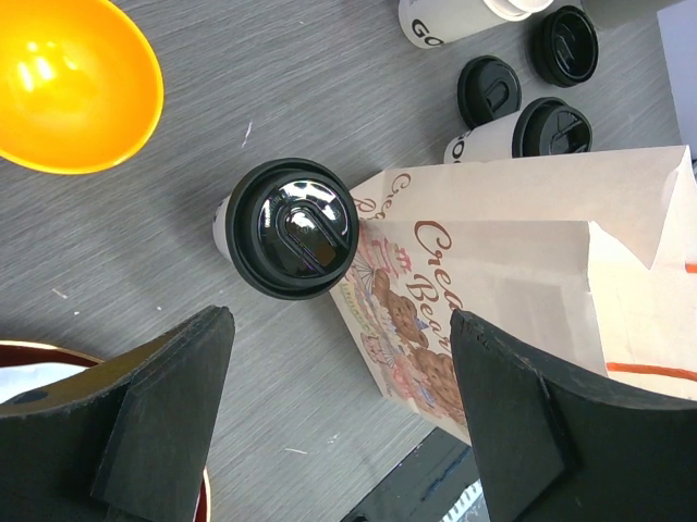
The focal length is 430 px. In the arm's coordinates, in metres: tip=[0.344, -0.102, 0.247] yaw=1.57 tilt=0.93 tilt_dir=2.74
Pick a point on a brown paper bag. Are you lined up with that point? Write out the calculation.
Brown paper bag: pixel (564, 249)
Spot straight below the gripper: (247, 285)
Gap right in the picture ≈ 0.087 m
Gap up in the picture ≈ 0.023 m
Picture right, in the arm's axes = (cos(yaw), sin(yaw)) = (cos(1.57), sin(1.57)) = (0.001, 1.000)
Picture up, in the arm's axes = (-sin(yaw), cos(yaw)) = (-1.000, 0.001)
Move = gap right × picture right + gap up × picture up = 0.087 × (0.001, 1.000) + 0.023 × (-1.000, 0.001) = (-0.023, 0.087) m
Target = tip + move = (0.344, -0.102) + (-0.023, 0.087) = (0.321, -0.015) m
Distance to move = √((-0.023)² + 0.087²) = 0.090 m
Lined up (within 0.02 m)? 0.090 ≥ 0.02, so no
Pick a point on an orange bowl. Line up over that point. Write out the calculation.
Orange bowl: pixel (81, 75)
Spot straight below the gripper: (247, 285)
Gap right in the picture ≈ -0.089 m
Gap up in the picture ≈ 0.136 m
Picture right, in the arm's axes = (cos(yaw), sin(yaw)) = (cos(1.57), sin(1.57)) = (0.001, 1.000)
Picture up, in the arm's axes = (-sin(yaw), cos(yaw)) = (-1.000, 0.001)
Move = gap right × picture right + gap up × picture up = -0.089 × (0.001, 1.000) + 0.136 × (-1.000, 0.001) = (-0.136, -0.089) m
Target = tip + move = (0.344, -0.102) + (-0.136, -0.089) = (0.208, -0.191) m
Distance to move = √((-0.136)² + (-0.089)²) = 0.163 m
Lined up before moving (within 0.02 m)? 0.163 ≥ 0.02, so no
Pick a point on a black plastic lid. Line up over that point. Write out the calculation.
Black plastic lid: pixel (550, 127)
Spot straight below the gripper: (247, 285)
Gap right in the picture ≈ 0.256 m
Gap up in the picture ≈ 0.124 m
Picture right, in the arm's axes = (cos(yaw), sin(yaw)) = (cos(1.57), sin(1.57)) = (0.001, 1.000)
Picture up, in the arm's axes = (-sin(yaw), cos(yaw)) = (-1.000, 0.001)
Move = gap right × picture right + gap up × picture up = 0.256 × (0.001, 1.000) + 0.124 × (-1.000, 0.001) = (-0.124, 0.256) m
Target = tip + move = (0.344, -0.102) + (-0.124, 0.256) = (0.220, 0.154) m
Distance to move = √((-0.124)² + 0.256²) = 0.284 m
Lined up before moving (within 0.02 m)? 0.284 ≥ 0.02, so no
